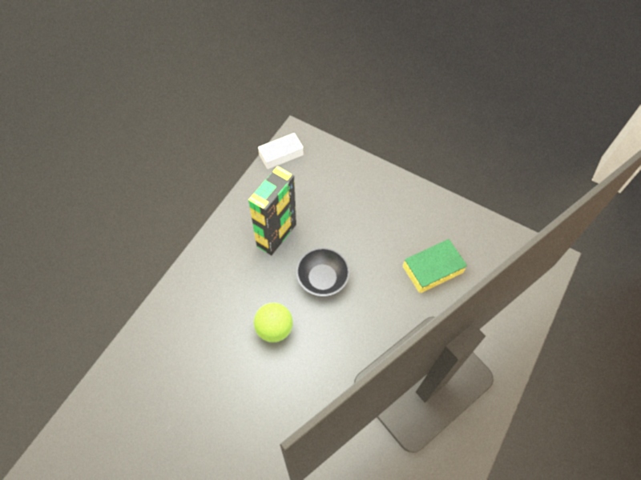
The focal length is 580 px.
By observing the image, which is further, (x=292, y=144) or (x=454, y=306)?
(x=292, y=144)

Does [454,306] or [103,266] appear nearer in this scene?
[454,306]

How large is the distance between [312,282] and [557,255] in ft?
1.503

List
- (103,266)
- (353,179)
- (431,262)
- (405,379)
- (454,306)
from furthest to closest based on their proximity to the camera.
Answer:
(103,266)
(353,179)
(431,262)
(405,379)
(454,306)

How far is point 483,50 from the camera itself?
8.279ft

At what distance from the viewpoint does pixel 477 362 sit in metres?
1.081

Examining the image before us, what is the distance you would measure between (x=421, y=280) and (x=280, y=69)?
1.588 metres

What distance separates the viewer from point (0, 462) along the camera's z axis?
170.7 cm

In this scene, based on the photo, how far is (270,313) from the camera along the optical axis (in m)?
1.059

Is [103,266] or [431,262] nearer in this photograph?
[431,262]

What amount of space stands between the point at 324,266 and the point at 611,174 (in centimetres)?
59.6

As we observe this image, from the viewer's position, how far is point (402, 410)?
1.036 m

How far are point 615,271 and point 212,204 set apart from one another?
4.763ft

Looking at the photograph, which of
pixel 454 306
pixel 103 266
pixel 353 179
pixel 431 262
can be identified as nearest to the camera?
pixel 454 306

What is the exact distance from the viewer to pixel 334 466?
39.36 inches

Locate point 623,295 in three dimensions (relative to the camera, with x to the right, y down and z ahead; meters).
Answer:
(1.038, 0.191, 1.989)

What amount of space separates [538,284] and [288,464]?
724 millimetres

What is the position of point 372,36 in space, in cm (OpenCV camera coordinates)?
(22.7, -89.6, 255.4)

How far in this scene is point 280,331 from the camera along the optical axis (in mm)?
1056

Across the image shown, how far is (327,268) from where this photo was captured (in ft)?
3.848

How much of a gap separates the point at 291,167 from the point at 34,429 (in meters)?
1.177

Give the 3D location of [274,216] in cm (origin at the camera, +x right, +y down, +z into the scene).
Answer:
(-8.6, -4.4, 108.2)

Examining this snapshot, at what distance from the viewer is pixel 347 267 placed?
1.146m
